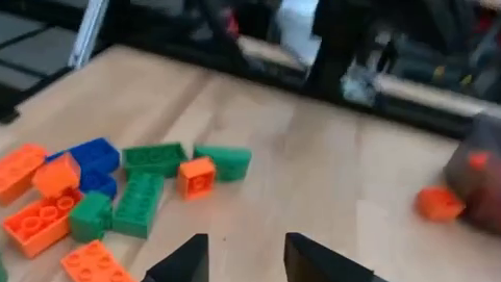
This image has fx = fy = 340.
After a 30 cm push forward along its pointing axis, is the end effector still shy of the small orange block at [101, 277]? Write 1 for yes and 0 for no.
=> 0
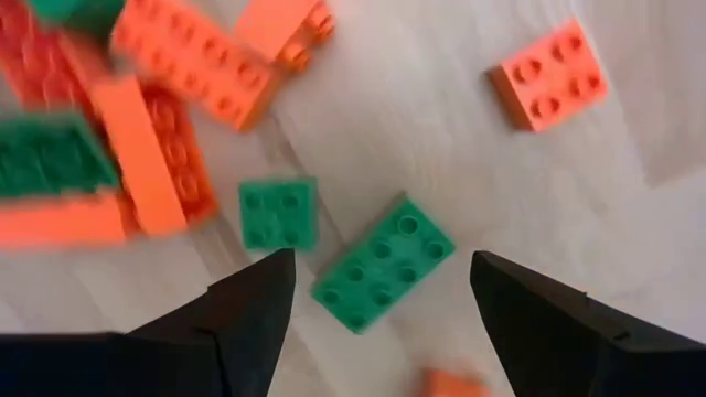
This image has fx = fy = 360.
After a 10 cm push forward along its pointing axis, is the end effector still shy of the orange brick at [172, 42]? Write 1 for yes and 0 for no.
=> 0
